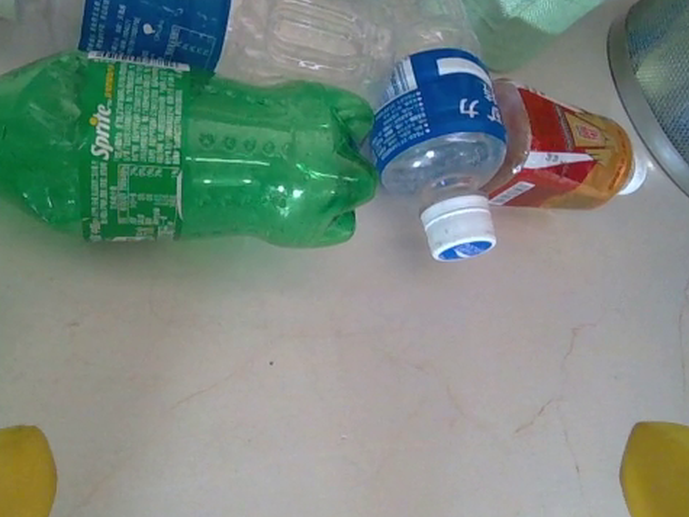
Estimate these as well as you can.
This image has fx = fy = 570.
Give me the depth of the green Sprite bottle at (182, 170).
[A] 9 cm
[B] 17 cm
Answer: B
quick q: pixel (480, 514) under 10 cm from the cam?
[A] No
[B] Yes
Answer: A
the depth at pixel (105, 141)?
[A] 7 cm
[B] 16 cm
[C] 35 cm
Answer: B
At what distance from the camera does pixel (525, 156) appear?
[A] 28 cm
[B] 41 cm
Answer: A
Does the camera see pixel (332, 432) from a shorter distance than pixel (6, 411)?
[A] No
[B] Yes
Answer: A
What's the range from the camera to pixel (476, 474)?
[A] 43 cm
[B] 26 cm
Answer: B
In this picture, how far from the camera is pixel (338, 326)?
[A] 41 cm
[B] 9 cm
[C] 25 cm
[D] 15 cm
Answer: C
